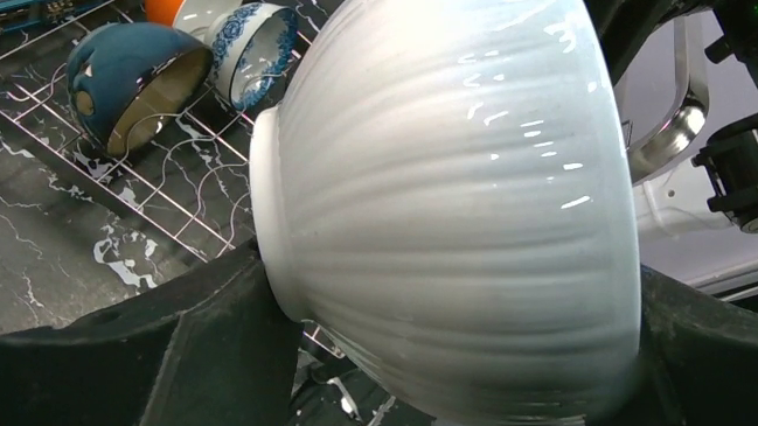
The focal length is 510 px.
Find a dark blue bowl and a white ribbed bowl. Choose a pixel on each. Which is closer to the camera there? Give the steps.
Dark blue bowl: pixel (138, 62), depth ≈ 37.7 cm
White ribbed bowl: pixel (440, 189), depth ≈ 7.7 cm
Depths: 7.7 < 37.7
Closer: white ribbed bowl
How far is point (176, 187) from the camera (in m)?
0.500
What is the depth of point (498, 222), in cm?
7.4
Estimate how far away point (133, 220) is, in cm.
46.3
